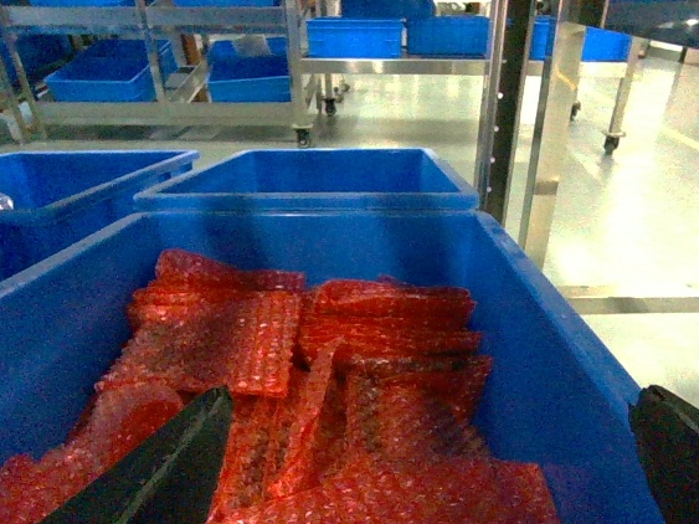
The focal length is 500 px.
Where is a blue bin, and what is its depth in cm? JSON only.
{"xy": [260, 179], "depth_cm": 92.6}
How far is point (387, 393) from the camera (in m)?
0.38
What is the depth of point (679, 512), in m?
0.09
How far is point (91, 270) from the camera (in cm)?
38.0
